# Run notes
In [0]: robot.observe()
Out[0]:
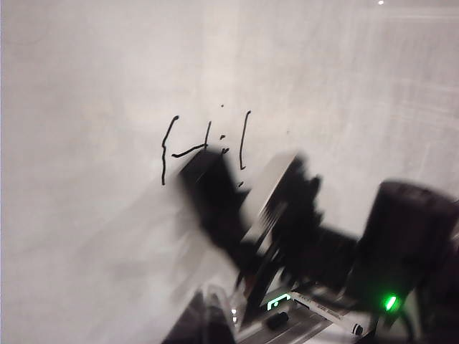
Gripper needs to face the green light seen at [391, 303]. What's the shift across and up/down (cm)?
right 14 / down 15
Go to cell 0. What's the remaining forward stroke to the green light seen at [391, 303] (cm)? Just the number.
12
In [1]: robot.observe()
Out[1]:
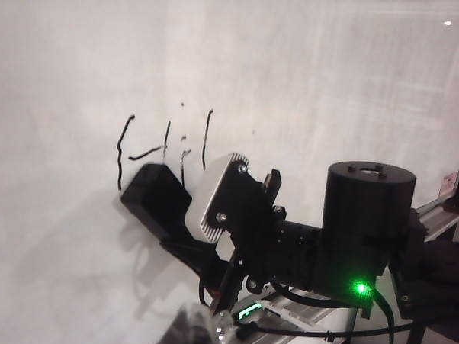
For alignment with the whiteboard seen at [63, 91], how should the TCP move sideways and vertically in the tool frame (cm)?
left 12 / up 1
